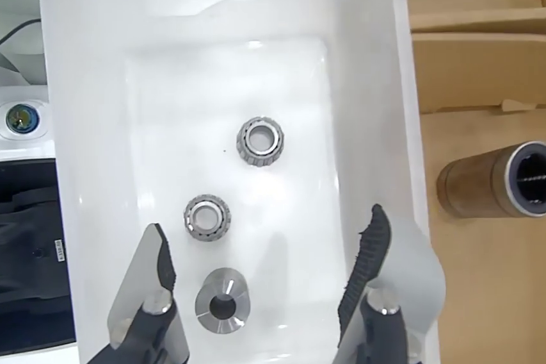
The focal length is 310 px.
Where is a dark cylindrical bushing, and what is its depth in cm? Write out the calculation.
Position in the image: (520, 180)
Opposite edges: (502, 149), (503, 217)
Size in pixels = √((503 - 502)² + (217 - 149)²) = 68 px
Actual size ≈ 4.6 cm
Distance from the camera = focal length × actual size / size in pixels = 310 × 4.6 / 68 = 21.0 cm
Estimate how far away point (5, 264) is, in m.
0.526
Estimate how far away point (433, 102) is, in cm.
24.2
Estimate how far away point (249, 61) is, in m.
0.250
